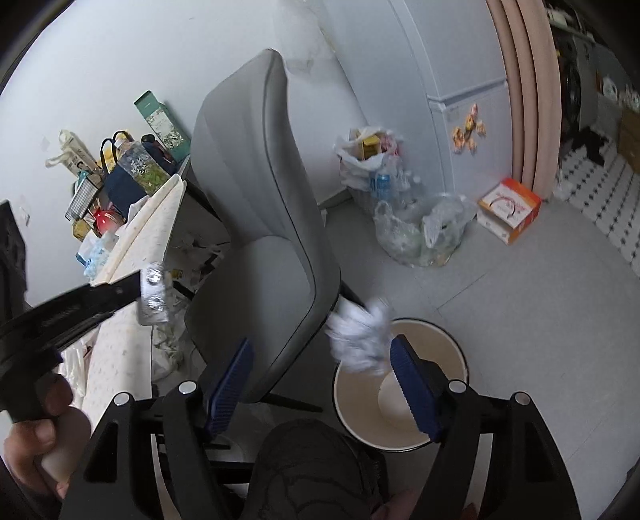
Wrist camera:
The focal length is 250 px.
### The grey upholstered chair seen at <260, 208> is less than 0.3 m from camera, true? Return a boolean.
False

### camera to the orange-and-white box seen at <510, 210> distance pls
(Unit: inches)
29.1

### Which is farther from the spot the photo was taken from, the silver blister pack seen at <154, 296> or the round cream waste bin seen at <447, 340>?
round cream waste bin

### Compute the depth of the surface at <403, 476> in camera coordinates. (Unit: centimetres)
54.6

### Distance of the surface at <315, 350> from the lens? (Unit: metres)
0.922

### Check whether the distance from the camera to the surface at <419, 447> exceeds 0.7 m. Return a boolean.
False

